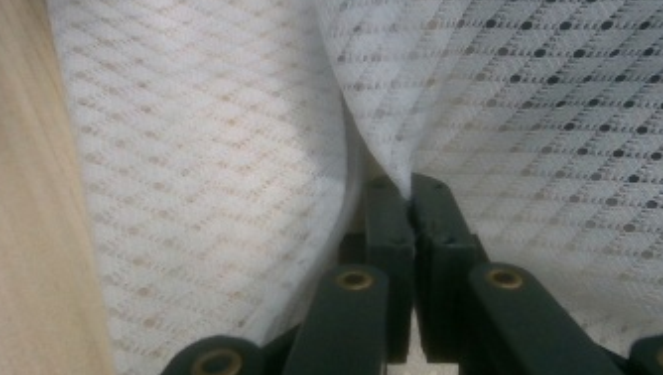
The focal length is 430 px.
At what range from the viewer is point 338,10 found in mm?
91

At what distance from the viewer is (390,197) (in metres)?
0.095

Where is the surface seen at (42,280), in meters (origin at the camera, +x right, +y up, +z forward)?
(-0.066, -0.021, 0.103)

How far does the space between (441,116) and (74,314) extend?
3.77 inches

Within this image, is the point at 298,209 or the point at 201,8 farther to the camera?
the point at 201,8

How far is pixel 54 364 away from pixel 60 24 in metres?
0.084

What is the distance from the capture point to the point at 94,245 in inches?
4.10

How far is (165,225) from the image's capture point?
10.8cm

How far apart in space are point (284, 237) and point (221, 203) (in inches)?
1.04

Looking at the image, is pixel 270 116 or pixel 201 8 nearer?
pixel 270 116

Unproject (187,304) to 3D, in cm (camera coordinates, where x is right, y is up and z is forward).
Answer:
(-3.4, -2.8, 10.5)

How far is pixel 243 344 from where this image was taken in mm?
62

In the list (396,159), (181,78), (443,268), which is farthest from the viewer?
(181,78)

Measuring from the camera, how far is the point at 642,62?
85 mm

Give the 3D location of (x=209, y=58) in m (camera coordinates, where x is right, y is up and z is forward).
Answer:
(-0.034, 0.036, 0.122)

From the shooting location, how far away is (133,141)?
0.111m

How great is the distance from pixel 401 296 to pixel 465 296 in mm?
13

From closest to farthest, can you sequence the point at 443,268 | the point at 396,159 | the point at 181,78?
the point at 443,268
the point at 396,159
the point at 181,78

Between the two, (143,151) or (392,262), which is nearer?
(392,262)

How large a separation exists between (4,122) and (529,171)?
12.6cm

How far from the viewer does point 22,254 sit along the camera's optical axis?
0.104 m

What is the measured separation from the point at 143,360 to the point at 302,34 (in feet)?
0.308

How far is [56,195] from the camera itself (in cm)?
10.8
